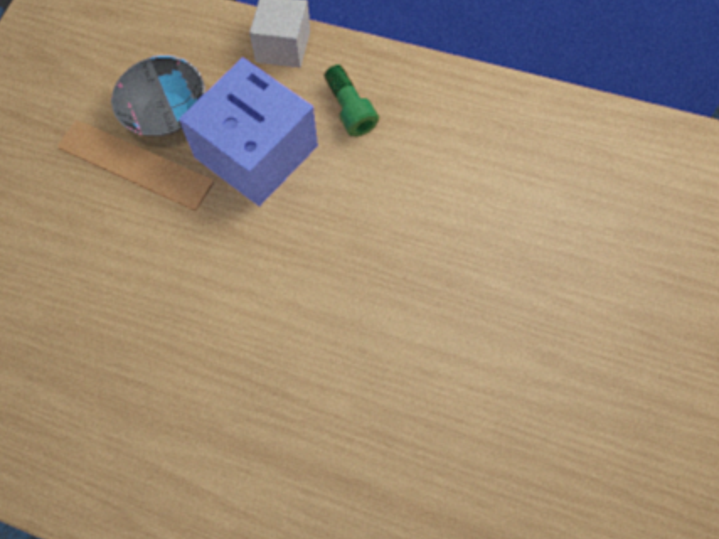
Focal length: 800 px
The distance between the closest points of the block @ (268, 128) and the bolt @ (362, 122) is 0.025m.
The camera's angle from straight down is 23°.
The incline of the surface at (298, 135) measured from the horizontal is 89°.
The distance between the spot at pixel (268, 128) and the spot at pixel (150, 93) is 0.151m.
